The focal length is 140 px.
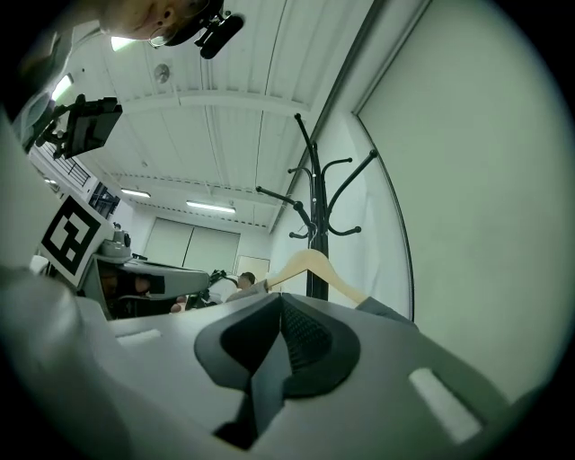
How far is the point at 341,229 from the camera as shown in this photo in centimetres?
72.9

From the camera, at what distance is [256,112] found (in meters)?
1.312

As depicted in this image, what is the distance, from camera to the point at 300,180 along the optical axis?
1933 mm

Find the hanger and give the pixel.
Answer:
(314, 269)

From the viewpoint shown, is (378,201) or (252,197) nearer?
(378,201)

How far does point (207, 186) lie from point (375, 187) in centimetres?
286.9

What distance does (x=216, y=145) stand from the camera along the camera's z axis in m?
1.739

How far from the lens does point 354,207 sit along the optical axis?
2.094ft

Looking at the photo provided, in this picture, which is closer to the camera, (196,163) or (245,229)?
(196,163)

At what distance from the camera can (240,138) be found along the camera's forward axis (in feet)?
5.428

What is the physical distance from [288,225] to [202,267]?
3.313m

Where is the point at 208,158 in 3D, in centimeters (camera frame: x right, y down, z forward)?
(-132.4, -115.5, 198.1)

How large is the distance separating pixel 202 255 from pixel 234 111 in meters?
4.016

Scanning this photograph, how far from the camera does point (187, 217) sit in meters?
4.049

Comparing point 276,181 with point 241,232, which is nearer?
point 276,181

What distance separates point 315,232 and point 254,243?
13.276ft

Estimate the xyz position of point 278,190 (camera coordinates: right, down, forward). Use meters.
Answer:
(-0.162, -0.727, 2.710)

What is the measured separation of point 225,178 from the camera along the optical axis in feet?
8.001
